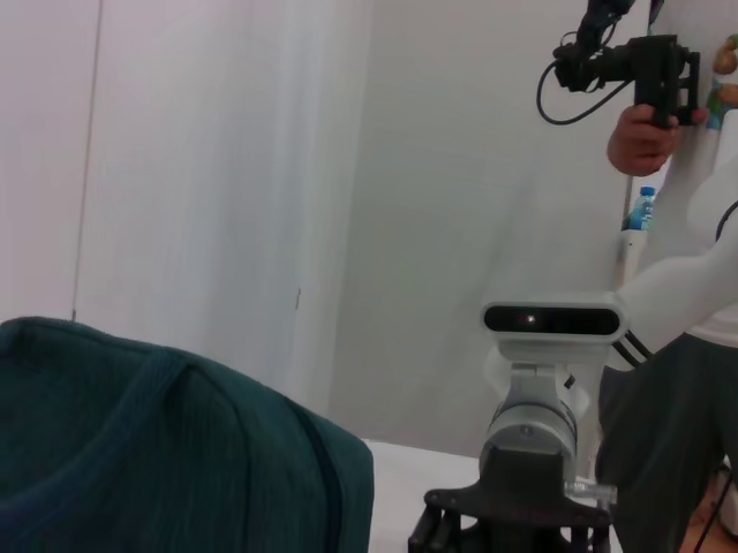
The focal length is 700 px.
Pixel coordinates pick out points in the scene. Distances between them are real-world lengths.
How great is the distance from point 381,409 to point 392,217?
488 millimetres

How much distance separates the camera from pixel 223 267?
1056mm

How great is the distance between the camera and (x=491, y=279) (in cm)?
174.9

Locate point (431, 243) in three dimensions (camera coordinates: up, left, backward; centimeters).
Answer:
(9.0, -17.7, -175.3)

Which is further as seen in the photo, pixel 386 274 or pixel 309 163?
pixel 386 274

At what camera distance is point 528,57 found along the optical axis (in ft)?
5.602

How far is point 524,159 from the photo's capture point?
1.727 meters

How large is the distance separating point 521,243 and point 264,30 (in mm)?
902

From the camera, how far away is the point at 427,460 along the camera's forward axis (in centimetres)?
88.5

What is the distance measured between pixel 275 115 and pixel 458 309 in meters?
0.782

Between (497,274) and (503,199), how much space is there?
18.6 centimetres

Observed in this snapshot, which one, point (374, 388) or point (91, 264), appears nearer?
point (91, 264)

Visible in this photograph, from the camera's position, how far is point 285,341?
138.2 cm

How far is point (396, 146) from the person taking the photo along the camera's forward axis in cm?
174.4

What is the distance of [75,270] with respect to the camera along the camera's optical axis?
71.3 cm

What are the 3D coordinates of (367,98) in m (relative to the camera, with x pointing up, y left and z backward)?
(0.448, -0.015, -1.739)

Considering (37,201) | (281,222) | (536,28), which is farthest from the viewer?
(536,28)

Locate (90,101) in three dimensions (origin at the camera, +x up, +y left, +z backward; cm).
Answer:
(17.5, 26.7, -69.9)

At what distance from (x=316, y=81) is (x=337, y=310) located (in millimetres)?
599

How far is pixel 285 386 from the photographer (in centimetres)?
143.0

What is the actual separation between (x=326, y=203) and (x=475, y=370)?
58.0cm

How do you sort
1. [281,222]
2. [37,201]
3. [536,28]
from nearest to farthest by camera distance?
[37,201]
[281,222]
[536,28]

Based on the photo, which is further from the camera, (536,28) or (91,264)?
(536,28)
